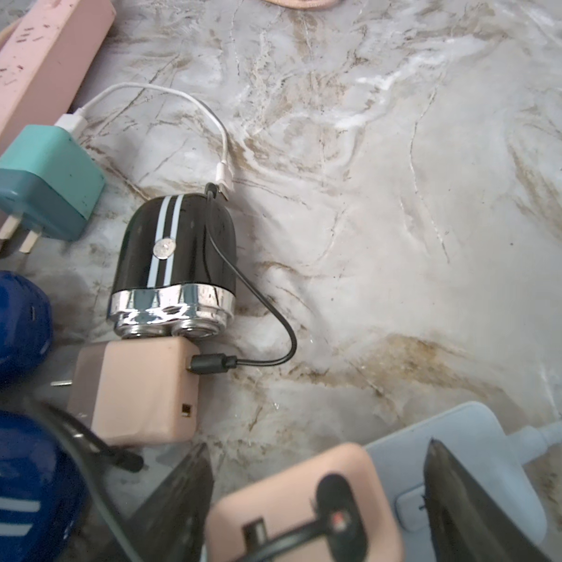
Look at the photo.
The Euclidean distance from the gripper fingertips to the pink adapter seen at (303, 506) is 1.9 cm.
